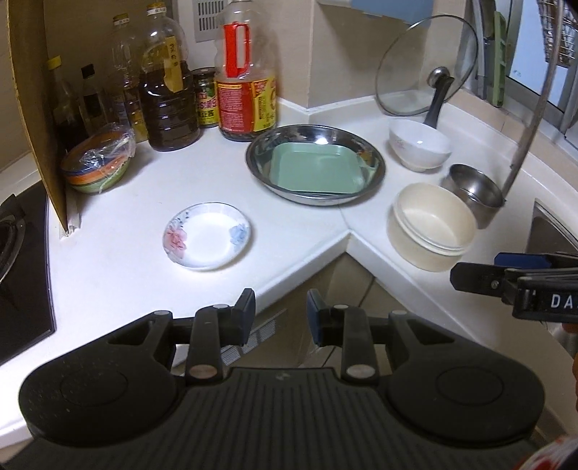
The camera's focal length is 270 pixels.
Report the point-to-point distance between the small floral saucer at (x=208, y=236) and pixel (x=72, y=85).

47.0 cm

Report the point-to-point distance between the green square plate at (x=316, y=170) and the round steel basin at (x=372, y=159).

9.4 cm

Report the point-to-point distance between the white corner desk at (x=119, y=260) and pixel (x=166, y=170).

19.7 cm

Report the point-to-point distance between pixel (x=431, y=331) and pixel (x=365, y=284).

32.9 cm

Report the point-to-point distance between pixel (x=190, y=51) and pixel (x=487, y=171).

71.4 cm

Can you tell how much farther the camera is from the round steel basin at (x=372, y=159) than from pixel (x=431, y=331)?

32.8 cm

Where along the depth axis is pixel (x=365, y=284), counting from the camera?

39.0 cm

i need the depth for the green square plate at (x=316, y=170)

41.6 cm

